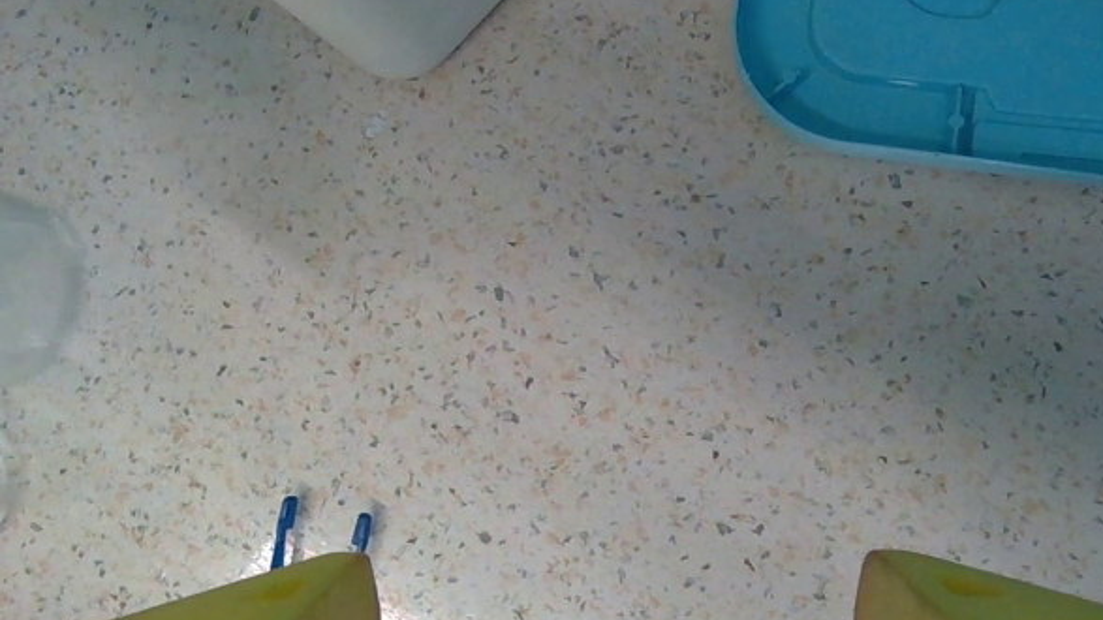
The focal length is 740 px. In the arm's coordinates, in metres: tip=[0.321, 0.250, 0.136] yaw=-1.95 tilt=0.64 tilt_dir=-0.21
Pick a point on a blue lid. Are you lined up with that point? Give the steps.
Blue lid: pixel (991, 15)
Where the gripper would land if it went straight down: (667, 504)
Offset right in the image ≈ 0.098 m
Offset up in the image ≈ 0.140 m
Image right, in the arm's axes = (cos(yaw), sin(yaw)) = (cos(-1.95), sin(-1.95)) = (-0.370, -0.929)
Image up, in the arm's axes = (-sin(yaw), cos(yaw)) = (0.929, -0.370)
Move = offset right × image right + offset up × image up = 0.098 × (-0.370, -0.929) + 0.140 × (0.929, -0.370) = (0.094, -0.143) m
New position = tip + move = (0.321, 0.250) + (0.094, -0.143) = (0.415, 0.107) m
Length of the move = √(0.094² + (-0.143)²) = 0.171 m
Lined up (within 0.02 m)? 0.171 ≥ 0.02, so no
